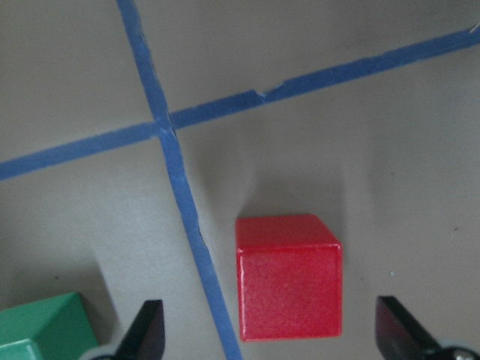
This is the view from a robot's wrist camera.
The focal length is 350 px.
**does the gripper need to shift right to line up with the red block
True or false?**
true

